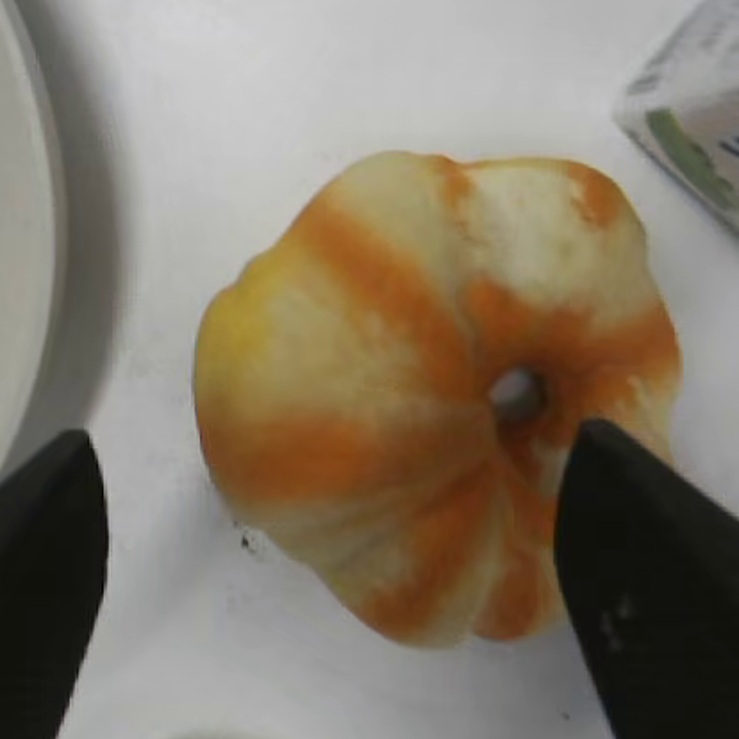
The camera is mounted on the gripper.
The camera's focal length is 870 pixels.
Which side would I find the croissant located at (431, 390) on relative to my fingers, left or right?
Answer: right
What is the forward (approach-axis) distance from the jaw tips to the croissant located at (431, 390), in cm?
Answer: About 2.9cm along the axis.
